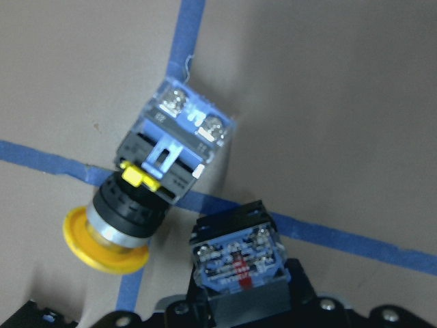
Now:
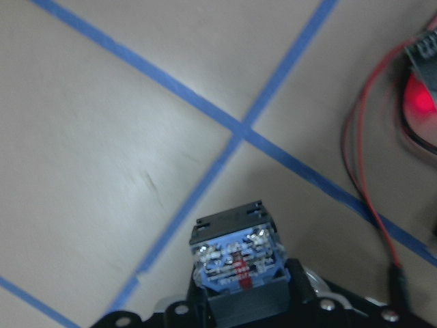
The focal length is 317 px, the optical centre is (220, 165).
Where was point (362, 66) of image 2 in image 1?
out of view
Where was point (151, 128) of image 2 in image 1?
out of view
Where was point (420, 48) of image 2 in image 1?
out of view
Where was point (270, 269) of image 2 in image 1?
moved
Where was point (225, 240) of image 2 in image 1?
moved
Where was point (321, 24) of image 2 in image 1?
out of view
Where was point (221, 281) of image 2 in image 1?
moved
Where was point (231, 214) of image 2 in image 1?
moved
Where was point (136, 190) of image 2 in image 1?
out of view
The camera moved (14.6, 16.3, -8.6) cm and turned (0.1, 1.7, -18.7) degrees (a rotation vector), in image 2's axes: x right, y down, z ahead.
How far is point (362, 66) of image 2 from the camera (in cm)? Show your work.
Match in image 1: out of view, so can't triangulate
Estimated depth ~ 22.9 cm
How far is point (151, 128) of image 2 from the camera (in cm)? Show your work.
Match in image 1: out of view, so can't triangulate
Estimated depth ~ 25.1 cm
